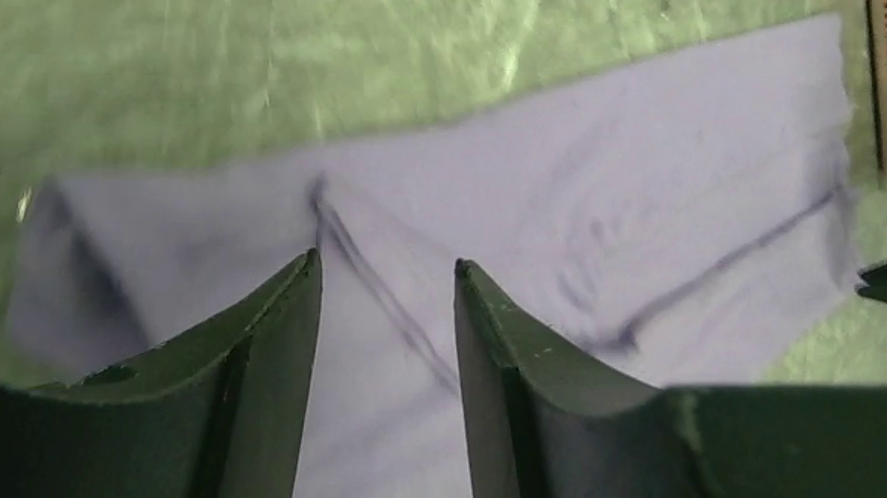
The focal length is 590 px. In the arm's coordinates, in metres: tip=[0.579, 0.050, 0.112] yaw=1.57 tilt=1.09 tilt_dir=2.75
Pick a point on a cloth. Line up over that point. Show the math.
Cloth: at (642, 202)
Spot straight below the gripper: (254, 260)
Offset right in the image ~ 0.252 m
Offset up in the image ~ 0.035 m
Image right, in the arm's axes = (cos(yaw), sin(yaw)) = (cos(1.57), sin(1.57)) = (0.001, 1.000)
Image up, in the arm's axes = (-sin(yaw), cos(yaw)) = (-1.000, 0.001)
Move = offset right * image right + offset up * image up = 0.252 * (0.001, 1.000) + 0.035 * (-1.000, 0.001) = (-0.035, 0.252) m
New position = tip + move = (0.579, 0.050) + (-0.035, 0.252) = (0.544, 0.302) m
Distance to move = sqrt((-0.035)**2 + 0.252**2) = 0.254 m
Lined up before moving (within 0.02 m)? 0.254 >= 0.02, so no
